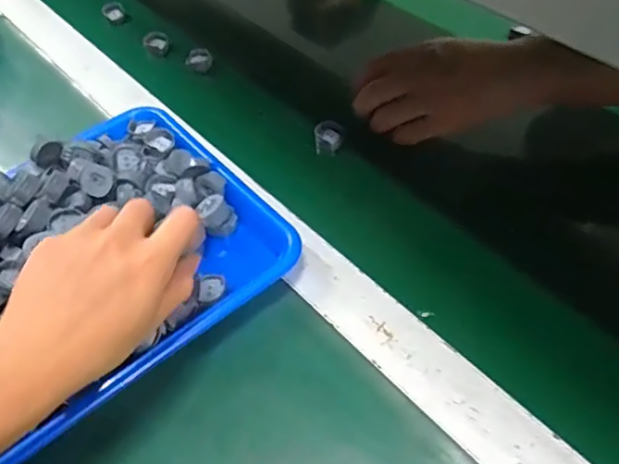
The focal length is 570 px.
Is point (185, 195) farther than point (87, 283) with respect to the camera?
Yes

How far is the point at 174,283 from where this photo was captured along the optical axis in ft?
1.168

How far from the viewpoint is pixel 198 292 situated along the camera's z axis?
1.422 ft

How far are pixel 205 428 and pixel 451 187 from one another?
380 millimetres

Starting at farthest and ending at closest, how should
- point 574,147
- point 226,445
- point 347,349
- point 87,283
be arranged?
point 574,147 > point 347,349 > point 226,445 > point 87,283

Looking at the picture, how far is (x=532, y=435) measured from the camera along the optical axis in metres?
0.366

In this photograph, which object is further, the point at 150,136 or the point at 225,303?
the point at 150,136

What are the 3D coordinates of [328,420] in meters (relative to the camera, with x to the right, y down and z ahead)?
(0.013, 0.124, 0.375)

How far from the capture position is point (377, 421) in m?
0.371

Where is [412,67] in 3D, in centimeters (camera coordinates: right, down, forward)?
(8.7, -14.0, 48.7)

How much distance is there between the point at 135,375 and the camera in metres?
0.378

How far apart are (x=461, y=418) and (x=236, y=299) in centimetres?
17.3

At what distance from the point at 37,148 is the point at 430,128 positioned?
0.332 meters

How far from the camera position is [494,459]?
35.7 centimetres

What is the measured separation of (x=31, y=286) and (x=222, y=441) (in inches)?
6.17

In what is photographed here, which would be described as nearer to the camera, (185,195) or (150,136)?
(185,195)

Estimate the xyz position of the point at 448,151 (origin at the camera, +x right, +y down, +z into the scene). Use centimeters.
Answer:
(14.9, -8.7, 61.8)

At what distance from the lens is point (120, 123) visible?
538 mm

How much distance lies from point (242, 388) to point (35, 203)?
220 millimetres

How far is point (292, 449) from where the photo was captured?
36.6 centimetres

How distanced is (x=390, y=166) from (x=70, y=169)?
13.25 inches

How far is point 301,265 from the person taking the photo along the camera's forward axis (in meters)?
0.452

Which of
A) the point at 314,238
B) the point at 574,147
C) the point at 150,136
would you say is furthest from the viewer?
the point at 574,147
